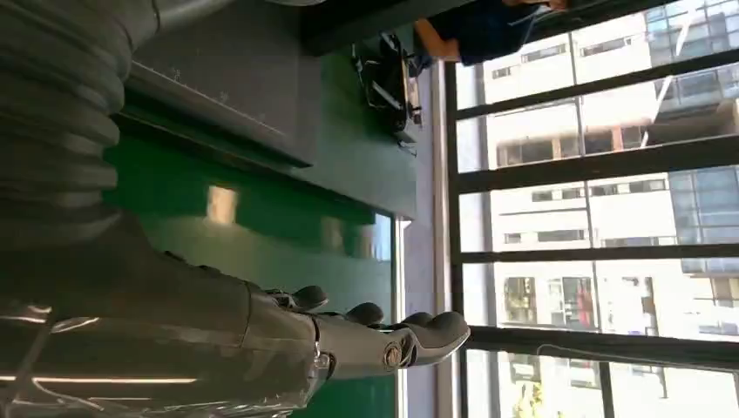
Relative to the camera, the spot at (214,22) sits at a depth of 13 in.
